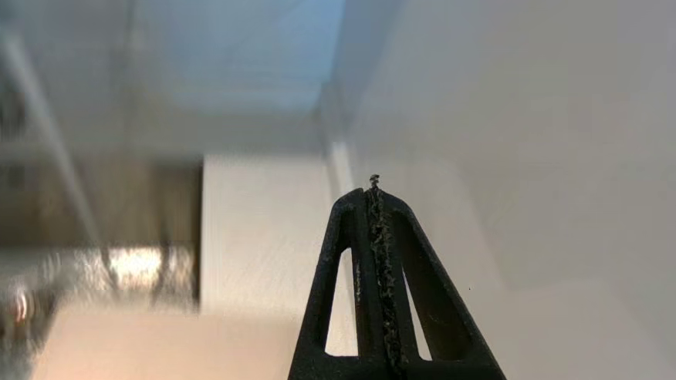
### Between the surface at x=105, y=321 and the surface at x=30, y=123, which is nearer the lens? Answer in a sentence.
Measured from the camera, the closer of the surface at x=30, y=123 and the surface at x=105, y=321 is the surface at x=105, y=321.

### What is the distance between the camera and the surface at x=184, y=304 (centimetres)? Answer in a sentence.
The camera depth at the surface at x=184, y=304 is 50.5 centimetres.

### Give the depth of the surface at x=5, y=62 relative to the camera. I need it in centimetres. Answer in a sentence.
From where the picture was taken, the surface at x=5, y=62 is about 60.7 centimetres away.

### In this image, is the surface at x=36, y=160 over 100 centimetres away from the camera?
no

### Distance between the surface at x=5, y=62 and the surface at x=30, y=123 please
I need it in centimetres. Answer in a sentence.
As the crow flies, the surface at x=5, y=62 to the surface at x=30, y=123 is 7.8 centimetres.

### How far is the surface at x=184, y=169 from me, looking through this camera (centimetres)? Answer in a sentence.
Seen from the camera, the surface at x=184, y=169 lies at a depth of 64.2 centimetres.

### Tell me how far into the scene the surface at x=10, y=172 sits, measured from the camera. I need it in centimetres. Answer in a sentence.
The surface at x=10, y=172 is at a depth of 61.4 centimetres.

